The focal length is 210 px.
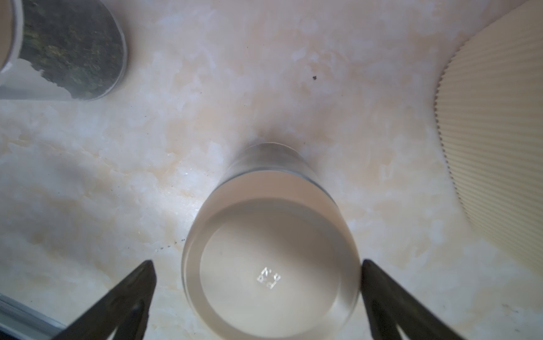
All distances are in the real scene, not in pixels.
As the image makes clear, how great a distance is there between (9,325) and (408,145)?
0.49 meters

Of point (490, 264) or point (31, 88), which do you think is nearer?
point (31, 88)

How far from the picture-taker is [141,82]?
178 mm

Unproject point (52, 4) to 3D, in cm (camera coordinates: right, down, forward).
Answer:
(-12.1, -8.4, 10.0)

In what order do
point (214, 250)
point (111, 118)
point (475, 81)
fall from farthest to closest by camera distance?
1. point (111, 118)
2. point (475, 81)
3. point (214, 250)

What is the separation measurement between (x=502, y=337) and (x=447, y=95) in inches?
10.09

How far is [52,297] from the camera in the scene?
0.23 metres

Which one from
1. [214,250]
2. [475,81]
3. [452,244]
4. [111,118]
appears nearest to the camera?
[214,250]

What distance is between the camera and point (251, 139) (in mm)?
193

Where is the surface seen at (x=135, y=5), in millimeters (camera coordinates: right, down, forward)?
(-118, -133, 163)

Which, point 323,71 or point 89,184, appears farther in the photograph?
point 89,184

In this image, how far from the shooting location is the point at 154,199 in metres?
0.21

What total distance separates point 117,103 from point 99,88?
0.03 metres

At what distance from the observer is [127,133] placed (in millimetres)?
189

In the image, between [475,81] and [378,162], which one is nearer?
[475,81]

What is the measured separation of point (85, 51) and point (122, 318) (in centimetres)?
15.0

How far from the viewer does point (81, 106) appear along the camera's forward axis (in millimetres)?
182

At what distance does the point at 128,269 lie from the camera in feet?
0.74

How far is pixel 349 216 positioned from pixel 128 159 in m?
0.23

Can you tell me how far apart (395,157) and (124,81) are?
259 mm

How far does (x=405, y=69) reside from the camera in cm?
18.2

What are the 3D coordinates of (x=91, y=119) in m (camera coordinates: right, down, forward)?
(-0.174, -0.045, 0.185)

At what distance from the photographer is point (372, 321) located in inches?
3.70
